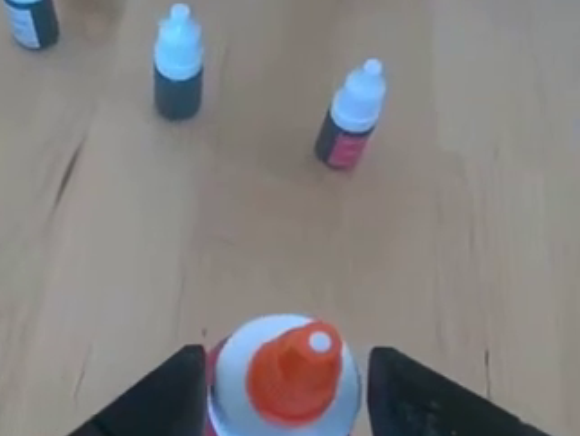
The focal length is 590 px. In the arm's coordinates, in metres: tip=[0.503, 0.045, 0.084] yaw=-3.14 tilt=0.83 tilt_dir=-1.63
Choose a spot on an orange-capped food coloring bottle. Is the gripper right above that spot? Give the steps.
Orange-capped food coloring bottle: at (280, 400)
Where the gripper would land: (292, 390)
Offset right in the image ≈ -0.004 m
Offset up in the image ≈ -0.004 m
Image right, in the arm's axes = (cos(yaw), sin(yaw)) = (cos(-3.14), sin(-3.14)) = (-1.000, -0.002)
Image up, in the arm's axes = (-sin(yaw), cos(yaw)) = (0.002, -1.000)
Move = offset right × image right + offset up × image up = -0.004 × (-1.000, -0.002) + (-0.004) × (0.002, -1.000) = (0.004, 0.004) m
New position = tip + move = (0.503, 0.045) + (0.004, 0.004) = (0.507, 0.049) m
Distance to move = √(0.004² + 0.004²) = 0.006 m
Lined up (within 0.02 m)? 0.006 < 0.02, so yes
